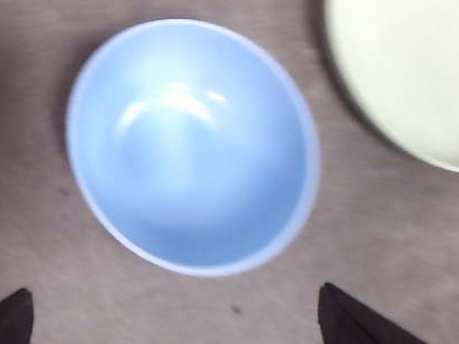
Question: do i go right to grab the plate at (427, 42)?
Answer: Yes.

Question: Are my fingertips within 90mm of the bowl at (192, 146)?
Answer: No.

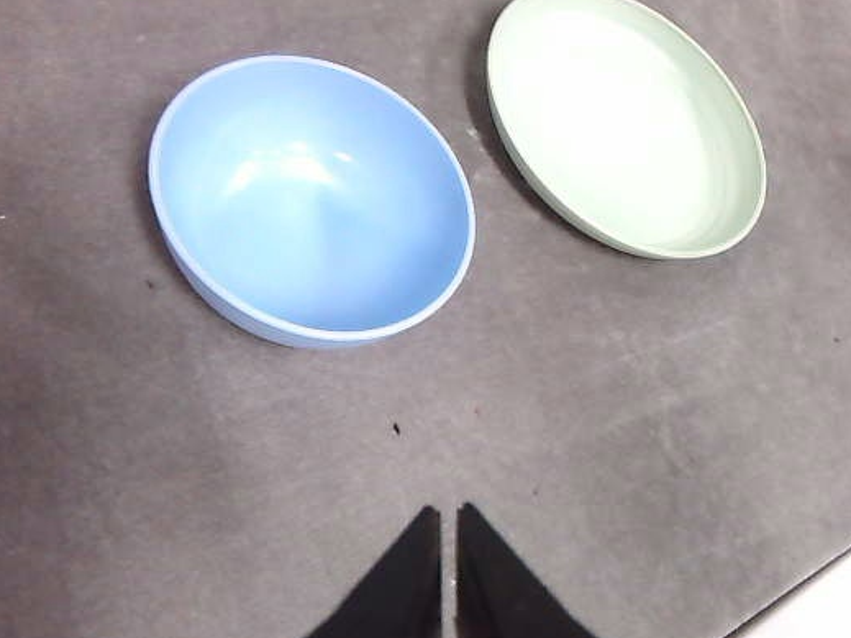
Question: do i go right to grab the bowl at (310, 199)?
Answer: No.

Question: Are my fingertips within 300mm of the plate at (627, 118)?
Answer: No.

